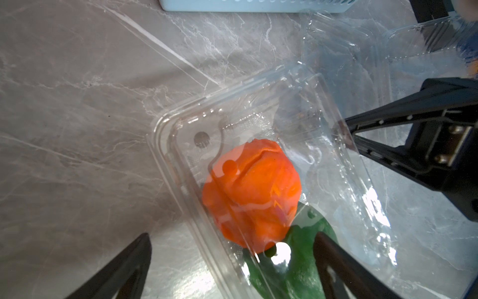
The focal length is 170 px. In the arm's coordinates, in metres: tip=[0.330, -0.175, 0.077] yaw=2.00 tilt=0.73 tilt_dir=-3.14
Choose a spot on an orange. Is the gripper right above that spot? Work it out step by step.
Orange: at (252, 193)
Where the gripper would land: (211, 218)
Gap right in the picture ≈ 0.014 m
Gap up in the picture ≈ 0.024 m
Picture right, in the arm's axes = (cos(yaw), sin(yaw)) = (cos(2.00), sin(2.00)) = (-0.416, 0.909)
Picture up, in the arm's axes = (-sin(yaw), cos(yaw)) = (-0.909, -0.416)
Move = gap right · picture right + gap up · picture up = 0.014 · (-0.416, 0.909) + 0.024 · (-0.909, -0.416) = (-0.028, 0.003) m
New position = tip + move = (0.330, -0.175) + (-0.028, 0.003) = (0.302, -0.172) m
Length of the move = √((-0.028)² + 0.003²) = 0.028 m
Lined up (within 0.02 m)? 0.028 ≥ 0.02, so no
